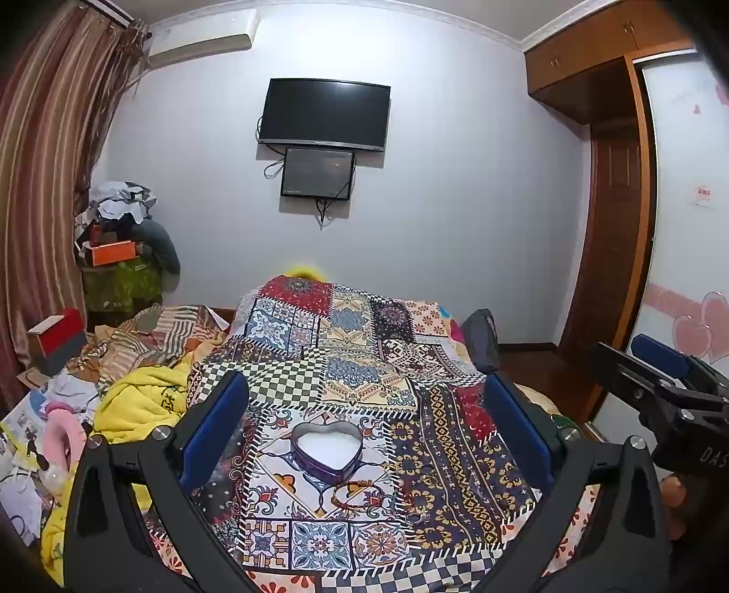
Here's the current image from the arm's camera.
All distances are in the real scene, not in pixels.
Between pixel (309, 106) and pixel (212, 484), what's the distance? A rough figure will do. Say it as you would aloud.
Answer:
Six feet
how far between pixel (245, 91) and pixel (180, 161)
A rough figure will do. Say it as you would aloud.
Answer:
Two feet
Check: pixel (245, 91) nearer than 8.8 feet to camera? Answer yes or no.
Answer:
Yes
Checking: how far is pixel (423, 238) from my camera right now? A rough figure will do. Say it as you would aloud.
Answer:
Six feet
From where the camera stands, is pixel (309, 106) or pixel (212, 484) closer?
Answer:
Pixel (212, 484)
In the actual world, pixel (413, 195) is how far from pixel (423, 238)? A rough figure will do. Say it as you would aloud.
Answer:
One foot
Is pixel (180, 161) less than 10 feet away from where the picture was taken? Answer yes or no.
Answer:
Yes
